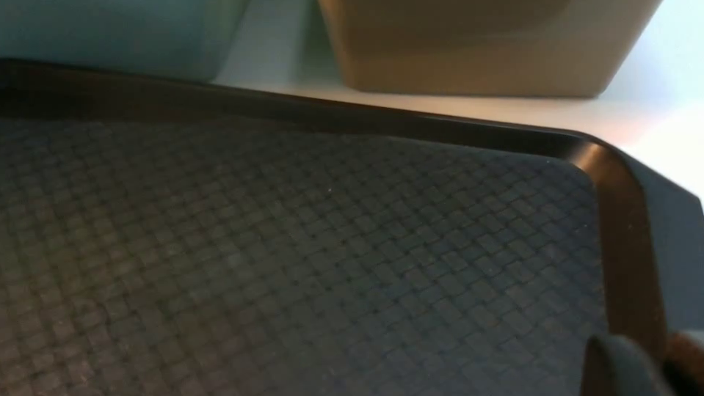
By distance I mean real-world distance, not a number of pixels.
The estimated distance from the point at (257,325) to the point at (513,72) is 22cm.
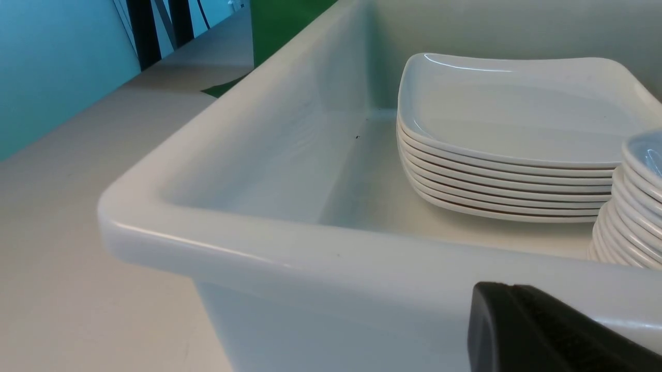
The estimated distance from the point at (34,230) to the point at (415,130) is 34cm.
